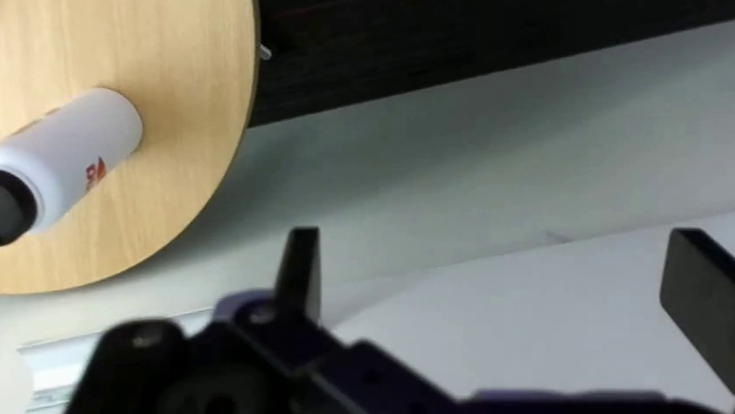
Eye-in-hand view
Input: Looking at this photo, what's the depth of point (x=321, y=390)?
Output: 9.1 centimetres.
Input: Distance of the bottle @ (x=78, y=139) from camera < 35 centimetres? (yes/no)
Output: No.
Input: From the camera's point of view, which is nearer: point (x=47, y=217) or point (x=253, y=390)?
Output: Point (x=253, y=390).
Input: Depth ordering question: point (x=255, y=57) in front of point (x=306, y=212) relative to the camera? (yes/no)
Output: Yes.
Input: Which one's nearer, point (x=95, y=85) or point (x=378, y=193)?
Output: Point (x=95, y=85).
